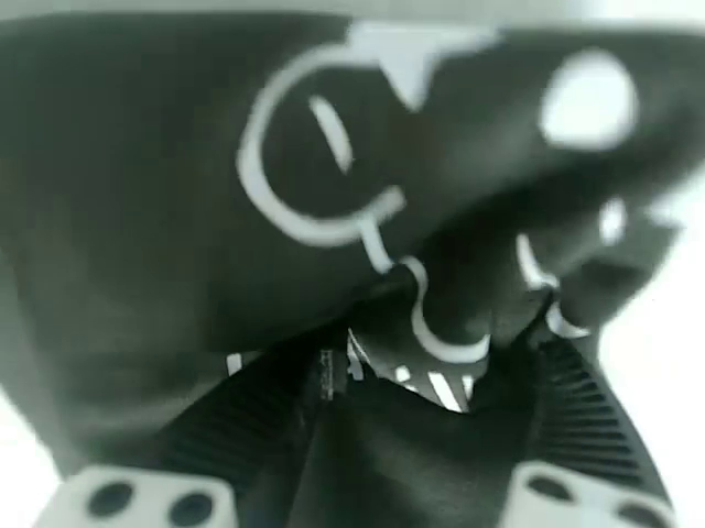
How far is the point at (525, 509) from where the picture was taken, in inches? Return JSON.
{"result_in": 2.8}
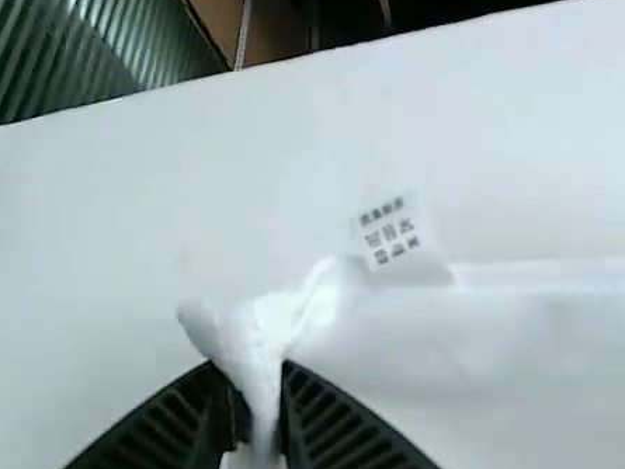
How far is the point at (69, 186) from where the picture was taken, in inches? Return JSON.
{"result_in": 19.4}
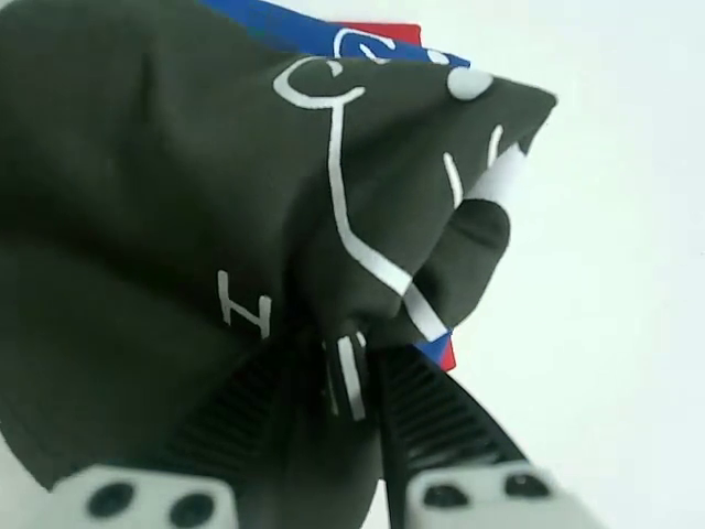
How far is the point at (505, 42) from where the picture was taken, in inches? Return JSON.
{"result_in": 9.5}
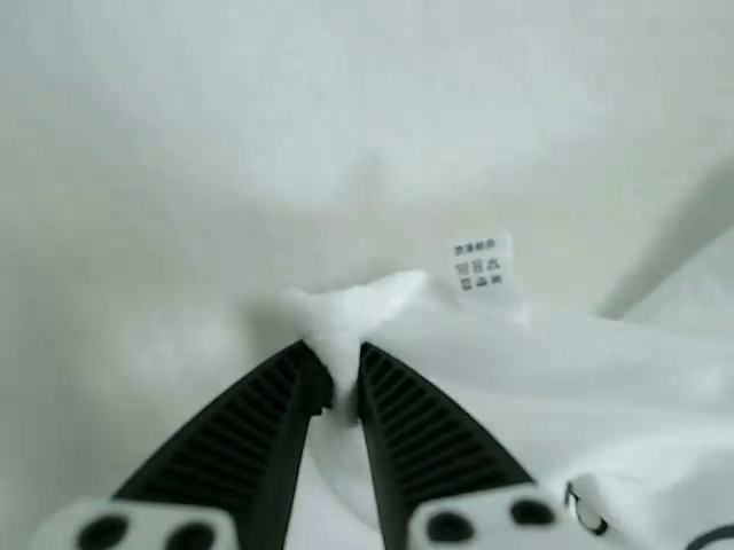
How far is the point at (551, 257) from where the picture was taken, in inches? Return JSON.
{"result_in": 5.7}
